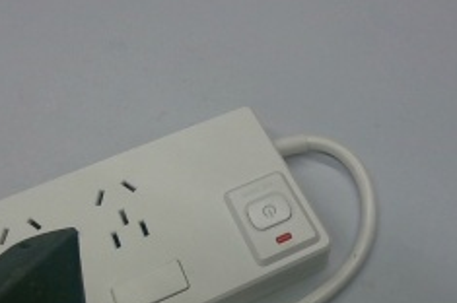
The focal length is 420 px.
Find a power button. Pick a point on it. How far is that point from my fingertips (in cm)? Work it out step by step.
Where the fingertips would meet: at (281, 239), depth ≈ 11.2 cm
Power button: at (271, 210), depth ≈ 18.2 cm
Forward = object depth - fingertip depth = 18.2 - 11.2 = 7.0 cm
Right of the fingertips ≈ 0.1 cm
Down from the fingertips ≈ -0.8 cm
Straight-line distance = sqrt(forward^2 + right^2 + down^2) = sqrt(7.0^2 + 0.1^2 + (-0.8)^2) = 7.0 cm
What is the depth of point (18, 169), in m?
0.228
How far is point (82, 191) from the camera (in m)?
0.192
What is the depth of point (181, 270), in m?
0.173
